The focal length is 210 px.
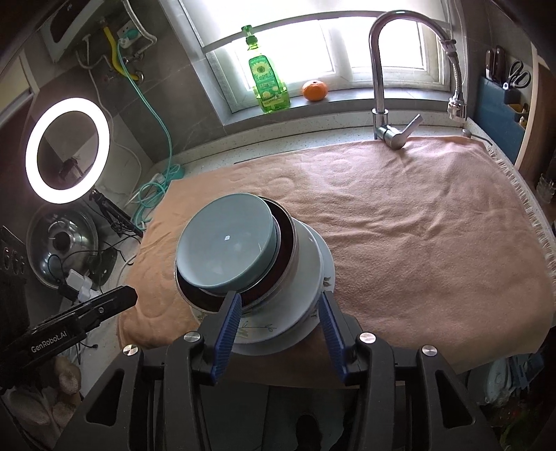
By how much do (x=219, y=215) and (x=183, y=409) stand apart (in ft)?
0.681

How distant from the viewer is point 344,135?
0.526 metres

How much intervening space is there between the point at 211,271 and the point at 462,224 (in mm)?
364

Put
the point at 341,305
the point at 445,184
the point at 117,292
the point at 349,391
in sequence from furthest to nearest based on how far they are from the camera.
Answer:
the point at 349,391, the point at 445,184, the point at 341,305, the point at 117,292

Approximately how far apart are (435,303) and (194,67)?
0.754m

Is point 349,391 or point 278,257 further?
point 349,391

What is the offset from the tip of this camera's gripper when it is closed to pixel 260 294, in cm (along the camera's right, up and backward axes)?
(-1.8, -0.9, -5.2)

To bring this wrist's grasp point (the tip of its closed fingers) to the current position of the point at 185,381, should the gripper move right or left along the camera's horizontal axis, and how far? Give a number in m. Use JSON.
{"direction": "left", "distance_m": 0.032}

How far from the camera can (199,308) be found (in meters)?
0.191

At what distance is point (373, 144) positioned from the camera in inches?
16.16

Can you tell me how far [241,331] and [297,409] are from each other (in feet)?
3.140

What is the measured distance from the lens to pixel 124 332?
0.323 m

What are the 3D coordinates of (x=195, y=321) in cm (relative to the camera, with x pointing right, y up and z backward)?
(-12.9, -12.5, -29.7)

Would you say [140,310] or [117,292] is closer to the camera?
[117,292]

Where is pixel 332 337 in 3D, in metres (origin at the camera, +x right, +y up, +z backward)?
(0.023, -0.043, -0.087)

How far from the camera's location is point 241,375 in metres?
0.270

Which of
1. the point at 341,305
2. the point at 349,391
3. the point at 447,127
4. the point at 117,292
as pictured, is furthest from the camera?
the point at 349,391

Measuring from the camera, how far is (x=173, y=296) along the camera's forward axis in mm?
336

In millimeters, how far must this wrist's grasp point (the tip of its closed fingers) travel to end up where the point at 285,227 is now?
98

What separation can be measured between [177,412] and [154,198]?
2.233 feet

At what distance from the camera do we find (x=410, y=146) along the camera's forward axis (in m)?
0.374

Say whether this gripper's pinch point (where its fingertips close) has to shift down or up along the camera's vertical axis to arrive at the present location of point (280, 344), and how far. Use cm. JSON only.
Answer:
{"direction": "down", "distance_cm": 7.9}

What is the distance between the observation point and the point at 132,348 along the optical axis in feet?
0.208

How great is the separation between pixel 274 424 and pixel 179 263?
108.2cm

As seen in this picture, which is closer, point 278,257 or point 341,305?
point 278,257

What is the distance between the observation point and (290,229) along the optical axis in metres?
0.209

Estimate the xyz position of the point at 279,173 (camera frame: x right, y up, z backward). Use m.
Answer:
(0.001, 0.142, -0.434)
